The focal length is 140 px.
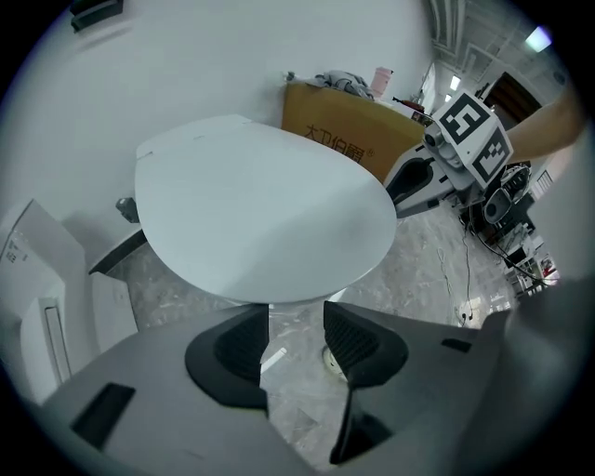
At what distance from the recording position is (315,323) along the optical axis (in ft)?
1.73

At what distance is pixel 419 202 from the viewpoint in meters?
0.14

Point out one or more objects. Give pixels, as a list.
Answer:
- lid (265,222)

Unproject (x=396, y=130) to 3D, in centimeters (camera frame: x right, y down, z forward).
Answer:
(36.4, -38.3, 37.2)

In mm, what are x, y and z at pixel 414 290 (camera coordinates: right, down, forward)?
(721, 335, 675)

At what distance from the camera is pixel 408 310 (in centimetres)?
60.6

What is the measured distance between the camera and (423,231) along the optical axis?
97.7 cm

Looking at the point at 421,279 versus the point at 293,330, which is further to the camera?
the point at 421,279

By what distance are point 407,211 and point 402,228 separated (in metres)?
1.04

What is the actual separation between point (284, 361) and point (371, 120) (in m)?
0.99

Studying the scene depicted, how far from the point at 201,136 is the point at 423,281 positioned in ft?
4.31

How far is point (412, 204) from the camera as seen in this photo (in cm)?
15.3

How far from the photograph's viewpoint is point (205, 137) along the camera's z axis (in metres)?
0.29

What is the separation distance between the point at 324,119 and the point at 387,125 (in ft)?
0.94

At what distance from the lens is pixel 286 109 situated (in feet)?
2.10

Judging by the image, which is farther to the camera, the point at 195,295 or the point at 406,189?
the point at 195,295

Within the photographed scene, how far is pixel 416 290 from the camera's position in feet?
2.22

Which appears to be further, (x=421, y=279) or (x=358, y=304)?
(x=421, y=279)
